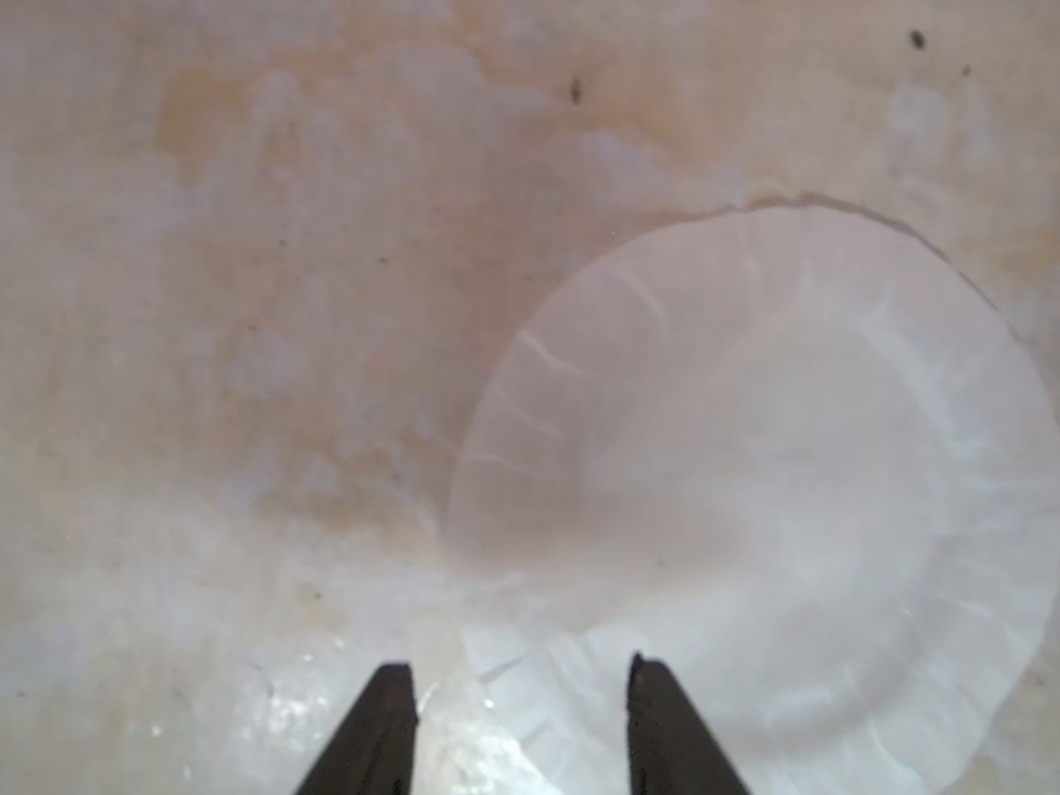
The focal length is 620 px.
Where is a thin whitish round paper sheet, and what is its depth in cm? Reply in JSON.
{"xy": [759, 481], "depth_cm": 12.4}
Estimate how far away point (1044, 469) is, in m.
0.126
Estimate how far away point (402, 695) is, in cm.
9.6
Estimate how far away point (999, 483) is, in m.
0.126
